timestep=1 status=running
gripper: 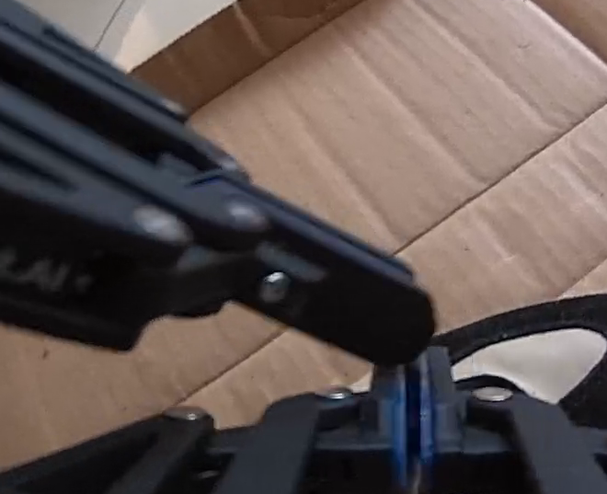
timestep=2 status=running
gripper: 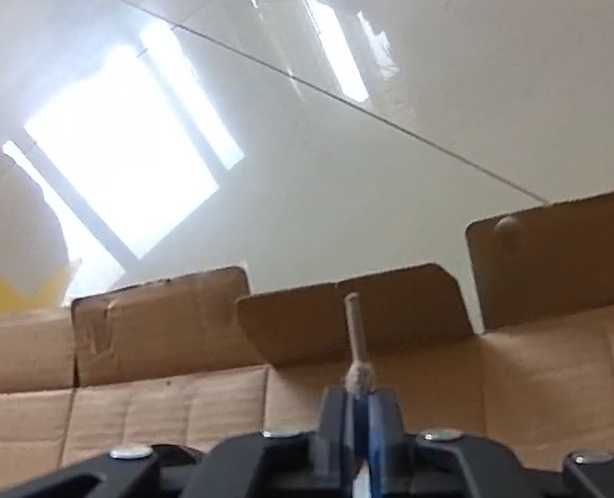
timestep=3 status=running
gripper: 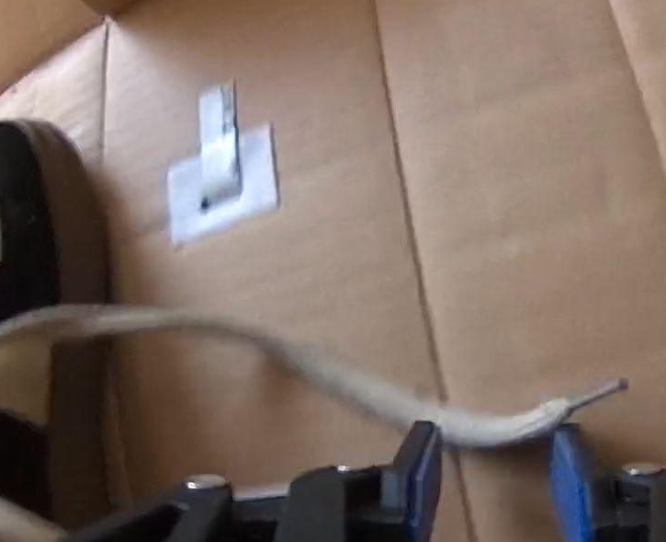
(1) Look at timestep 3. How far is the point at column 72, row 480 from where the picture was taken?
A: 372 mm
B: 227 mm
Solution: B: 227 mm
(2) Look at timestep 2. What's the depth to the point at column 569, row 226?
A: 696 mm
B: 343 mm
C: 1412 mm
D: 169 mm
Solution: B: 343 mm
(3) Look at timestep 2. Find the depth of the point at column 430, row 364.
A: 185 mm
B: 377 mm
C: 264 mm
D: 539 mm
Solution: B: 377 mm
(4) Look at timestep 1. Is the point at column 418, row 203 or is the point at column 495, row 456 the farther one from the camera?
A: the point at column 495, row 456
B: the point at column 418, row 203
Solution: B: the point at column 418, row 203
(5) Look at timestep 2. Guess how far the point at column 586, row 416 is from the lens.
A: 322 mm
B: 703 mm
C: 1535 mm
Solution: A: 322 mm
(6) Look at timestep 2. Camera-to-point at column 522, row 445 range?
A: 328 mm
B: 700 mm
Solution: A: 328 mm
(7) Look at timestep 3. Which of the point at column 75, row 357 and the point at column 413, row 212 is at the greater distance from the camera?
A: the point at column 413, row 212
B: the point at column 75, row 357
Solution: B: the point at column 75, row 357
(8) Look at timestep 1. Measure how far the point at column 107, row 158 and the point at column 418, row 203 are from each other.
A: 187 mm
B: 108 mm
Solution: A: 187 mm
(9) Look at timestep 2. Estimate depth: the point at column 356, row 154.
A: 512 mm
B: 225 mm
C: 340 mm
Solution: A: 512 mm
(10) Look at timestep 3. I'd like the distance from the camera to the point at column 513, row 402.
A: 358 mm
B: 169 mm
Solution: B: 169 mm
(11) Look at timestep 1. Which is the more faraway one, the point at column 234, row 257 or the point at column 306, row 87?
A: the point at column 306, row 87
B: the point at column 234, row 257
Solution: A: the point at column 306, row 87
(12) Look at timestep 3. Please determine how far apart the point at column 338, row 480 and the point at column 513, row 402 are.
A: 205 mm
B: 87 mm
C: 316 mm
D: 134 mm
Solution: B: 87 mm
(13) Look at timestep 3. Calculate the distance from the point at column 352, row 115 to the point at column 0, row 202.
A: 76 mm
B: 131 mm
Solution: B: 131 mm
